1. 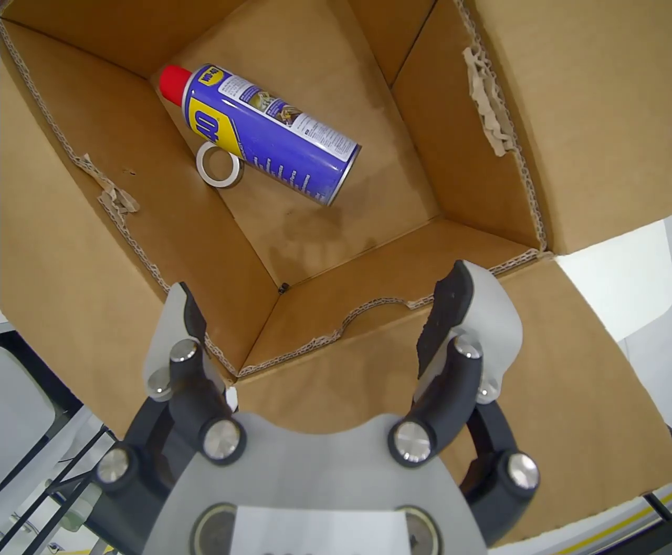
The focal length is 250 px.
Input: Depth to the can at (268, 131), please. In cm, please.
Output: 21.2 centimeters
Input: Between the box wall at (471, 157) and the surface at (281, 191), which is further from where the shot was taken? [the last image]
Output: the surface at (281, 191)
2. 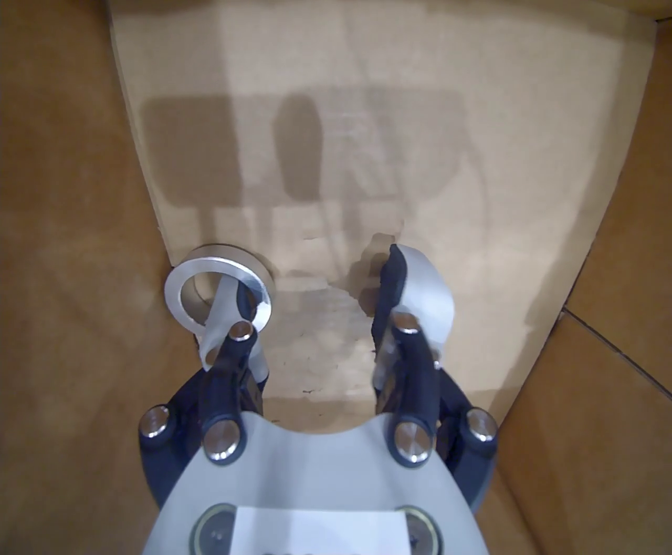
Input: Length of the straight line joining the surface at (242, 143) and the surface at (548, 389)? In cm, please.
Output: 21.7 centimeters
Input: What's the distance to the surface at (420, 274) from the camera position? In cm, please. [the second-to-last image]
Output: 19.3 centimeters
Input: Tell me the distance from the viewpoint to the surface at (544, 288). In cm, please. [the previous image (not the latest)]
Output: 13.5 centimeters
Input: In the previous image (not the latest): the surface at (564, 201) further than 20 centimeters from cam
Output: no
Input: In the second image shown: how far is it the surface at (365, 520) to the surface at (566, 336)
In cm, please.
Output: 16.0 centimeters
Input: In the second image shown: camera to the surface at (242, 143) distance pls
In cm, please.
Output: 9.6 centimeters
